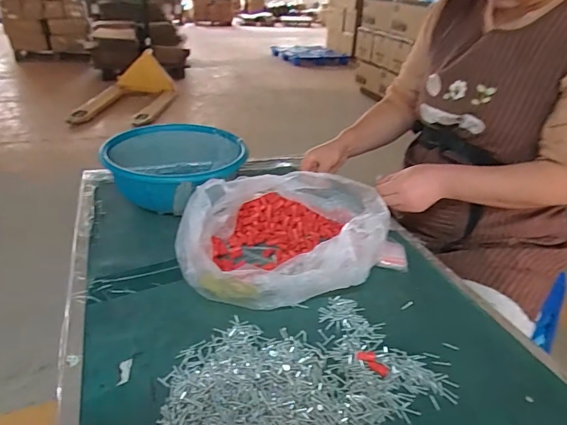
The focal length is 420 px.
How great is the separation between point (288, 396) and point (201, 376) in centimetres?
10.5

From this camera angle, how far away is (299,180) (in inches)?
33.51

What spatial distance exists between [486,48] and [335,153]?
0.352m

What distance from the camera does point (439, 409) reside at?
49.1 centimetres

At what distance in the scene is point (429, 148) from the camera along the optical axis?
90.2 cm

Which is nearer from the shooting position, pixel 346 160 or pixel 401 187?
pixel 401 187

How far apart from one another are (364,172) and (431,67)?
289 millimetres

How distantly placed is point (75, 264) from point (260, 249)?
314 mm

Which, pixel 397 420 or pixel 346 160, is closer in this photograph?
pixel 397 420

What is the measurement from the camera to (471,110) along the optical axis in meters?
0.792

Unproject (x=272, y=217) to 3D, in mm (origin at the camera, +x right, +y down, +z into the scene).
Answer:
(-22, 11, 836)

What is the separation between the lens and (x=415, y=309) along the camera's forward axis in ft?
2.110

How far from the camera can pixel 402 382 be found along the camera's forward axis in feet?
1.698

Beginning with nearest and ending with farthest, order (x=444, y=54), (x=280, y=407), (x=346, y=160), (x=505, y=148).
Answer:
1. (x=280, y=407)
2. (x=505, y=148)
3. (x=444, y=54)
4. (x=346, y=160)

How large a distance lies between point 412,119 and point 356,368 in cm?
67.3

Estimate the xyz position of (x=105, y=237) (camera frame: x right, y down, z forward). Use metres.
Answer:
(-0.332, 0.047, 0.789)

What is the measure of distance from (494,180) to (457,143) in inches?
5.27

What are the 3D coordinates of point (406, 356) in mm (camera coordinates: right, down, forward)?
(161, 189, 554)

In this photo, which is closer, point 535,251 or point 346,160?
point 535,251

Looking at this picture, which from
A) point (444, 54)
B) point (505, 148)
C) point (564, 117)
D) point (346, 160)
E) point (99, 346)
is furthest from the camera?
point (346, 160)

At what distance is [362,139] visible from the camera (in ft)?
3.391

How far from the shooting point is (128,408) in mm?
477

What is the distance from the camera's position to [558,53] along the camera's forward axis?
2.331ft
